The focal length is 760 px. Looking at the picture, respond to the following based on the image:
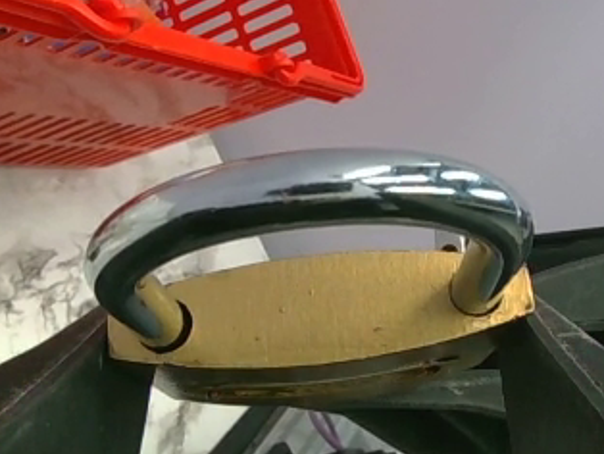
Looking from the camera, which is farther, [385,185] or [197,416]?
[197,416]

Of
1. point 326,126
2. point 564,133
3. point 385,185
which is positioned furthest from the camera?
point 326,126

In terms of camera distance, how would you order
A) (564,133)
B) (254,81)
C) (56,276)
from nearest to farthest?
1. (254,81)
2. (56,276)
3. (564,133)

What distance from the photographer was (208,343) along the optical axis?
11.7 cm

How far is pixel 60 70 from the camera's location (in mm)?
386

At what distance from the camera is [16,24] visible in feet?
0.951

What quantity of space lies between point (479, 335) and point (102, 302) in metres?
0.057

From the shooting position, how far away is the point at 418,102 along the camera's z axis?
0.794m

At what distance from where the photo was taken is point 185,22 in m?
0.628

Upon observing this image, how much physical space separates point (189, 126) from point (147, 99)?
98mm

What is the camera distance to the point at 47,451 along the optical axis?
3.70 inches

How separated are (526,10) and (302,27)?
0.274 metres

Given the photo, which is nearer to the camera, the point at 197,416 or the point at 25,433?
the point at 25,433

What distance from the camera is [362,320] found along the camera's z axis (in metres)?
0.116

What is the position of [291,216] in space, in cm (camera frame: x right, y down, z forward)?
(-0.1, -0.1, 7.9)

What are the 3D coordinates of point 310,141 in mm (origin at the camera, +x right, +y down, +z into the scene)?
(11, -96, 848)

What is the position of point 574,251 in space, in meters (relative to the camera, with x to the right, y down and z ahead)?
(0.080, 0.007, 0.215)

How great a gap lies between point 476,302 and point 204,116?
0.465m

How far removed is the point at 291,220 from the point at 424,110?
73.7 cm

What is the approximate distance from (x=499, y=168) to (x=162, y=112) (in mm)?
402

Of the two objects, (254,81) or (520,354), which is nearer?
(520,354)

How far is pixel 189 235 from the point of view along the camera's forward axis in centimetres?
8.2

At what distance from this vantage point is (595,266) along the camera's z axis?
0.624ft
